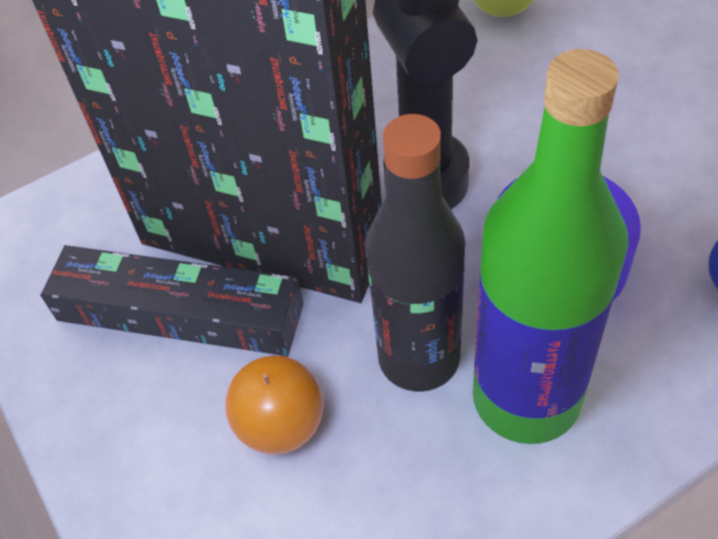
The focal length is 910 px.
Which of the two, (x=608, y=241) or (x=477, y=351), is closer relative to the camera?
(x=608, y=241)

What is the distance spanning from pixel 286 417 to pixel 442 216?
6.70 inches

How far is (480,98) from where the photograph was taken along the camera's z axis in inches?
31.75

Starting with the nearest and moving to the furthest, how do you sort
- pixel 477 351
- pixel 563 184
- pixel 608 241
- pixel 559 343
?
pixel 563 184
pixel 608 241
pixel 559 343
pixel 477 351

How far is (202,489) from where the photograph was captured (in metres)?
0.617

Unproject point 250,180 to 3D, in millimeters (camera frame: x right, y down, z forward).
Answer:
(-72, -59, 611)

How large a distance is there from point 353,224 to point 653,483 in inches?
10.25

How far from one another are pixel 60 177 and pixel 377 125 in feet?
0.910

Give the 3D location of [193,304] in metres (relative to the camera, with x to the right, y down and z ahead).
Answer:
(-0.119, 0.025, 0.657)

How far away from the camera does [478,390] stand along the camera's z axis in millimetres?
610

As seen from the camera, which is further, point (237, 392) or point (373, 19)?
point (373, 19)

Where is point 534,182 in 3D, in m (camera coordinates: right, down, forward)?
(0.085, -0.042, 0.445)

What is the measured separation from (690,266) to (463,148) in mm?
195

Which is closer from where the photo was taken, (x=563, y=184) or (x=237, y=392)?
(x=563, y=184)

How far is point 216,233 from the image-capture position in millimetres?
683

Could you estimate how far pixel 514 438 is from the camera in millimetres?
615

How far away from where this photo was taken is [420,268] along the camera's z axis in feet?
1.730

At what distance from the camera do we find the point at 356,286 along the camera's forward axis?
0.673 metres

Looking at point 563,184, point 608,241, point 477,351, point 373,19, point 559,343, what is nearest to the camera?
point 563,184

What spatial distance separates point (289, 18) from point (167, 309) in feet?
0.852

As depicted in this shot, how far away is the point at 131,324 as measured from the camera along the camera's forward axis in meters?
0.680

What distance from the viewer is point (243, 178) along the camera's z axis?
2.008 feet

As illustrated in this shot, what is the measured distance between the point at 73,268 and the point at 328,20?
1.034 ft
